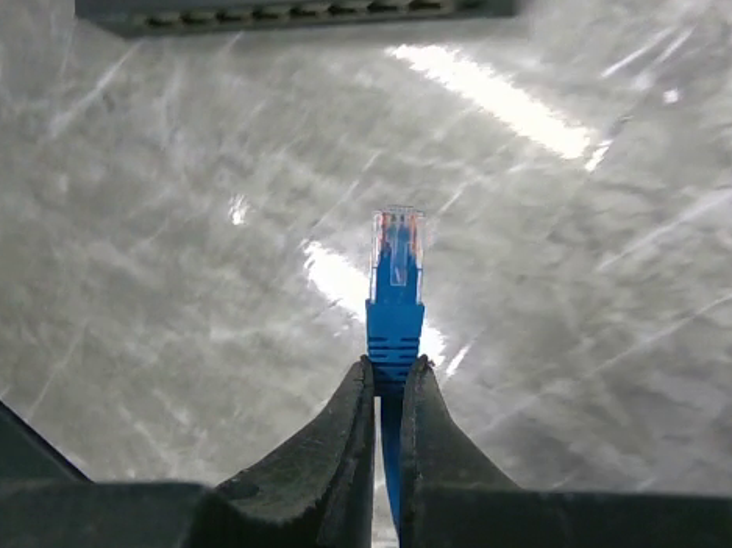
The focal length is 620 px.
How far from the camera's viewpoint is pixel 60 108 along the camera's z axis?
0.895ft

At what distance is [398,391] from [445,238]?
0.324ft

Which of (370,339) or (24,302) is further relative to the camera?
(24,302)

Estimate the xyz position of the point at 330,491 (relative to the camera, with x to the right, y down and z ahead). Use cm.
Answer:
(-0.4, 2.7, 7.5)

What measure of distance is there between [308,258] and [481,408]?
8.5 cm

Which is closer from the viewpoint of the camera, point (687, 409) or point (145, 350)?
point (687, 409)

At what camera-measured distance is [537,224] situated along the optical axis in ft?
0.680

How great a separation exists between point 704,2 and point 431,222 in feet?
0.366

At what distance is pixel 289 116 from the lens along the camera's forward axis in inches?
9.33

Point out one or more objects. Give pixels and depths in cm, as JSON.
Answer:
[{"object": "plug", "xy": [397, 264], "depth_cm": 14.2}, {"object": "bench", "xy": [715, 338], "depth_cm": 18.9}]

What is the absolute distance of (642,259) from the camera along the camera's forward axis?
19.6 centimetres

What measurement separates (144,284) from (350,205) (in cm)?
9.6

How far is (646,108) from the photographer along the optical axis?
195mm

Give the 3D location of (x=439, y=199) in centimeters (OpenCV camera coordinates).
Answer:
(2.6, -2.6, 21.9)

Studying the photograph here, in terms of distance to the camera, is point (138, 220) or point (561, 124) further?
point (138, 220)

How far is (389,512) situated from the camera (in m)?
0.039

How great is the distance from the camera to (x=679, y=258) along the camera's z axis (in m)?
0.192

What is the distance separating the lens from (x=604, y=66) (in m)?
0.199
